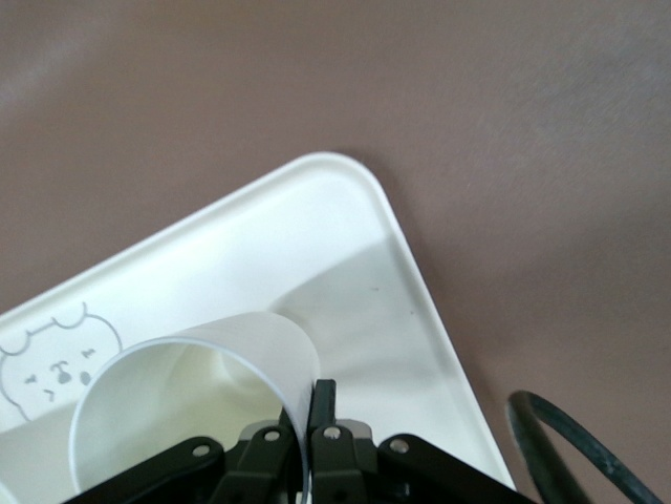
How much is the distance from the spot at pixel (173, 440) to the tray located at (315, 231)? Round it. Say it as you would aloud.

Eleven centimetres.

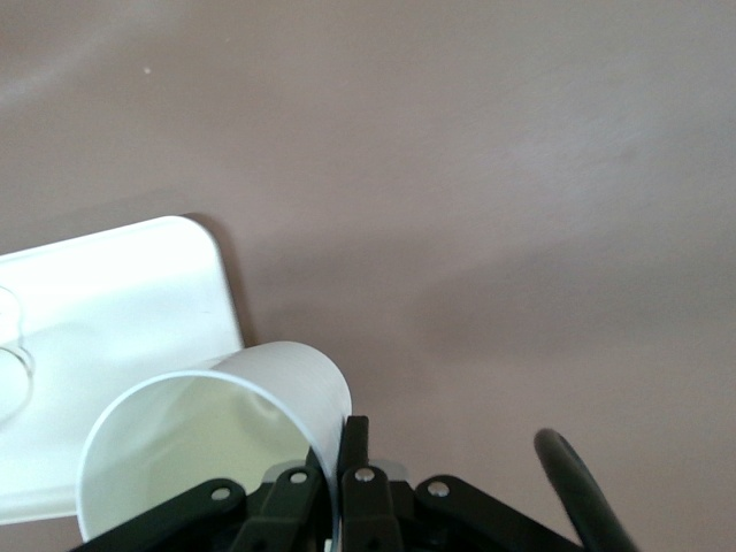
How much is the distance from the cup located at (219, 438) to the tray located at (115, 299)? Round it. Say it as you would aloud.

Twenty-two centimetres.

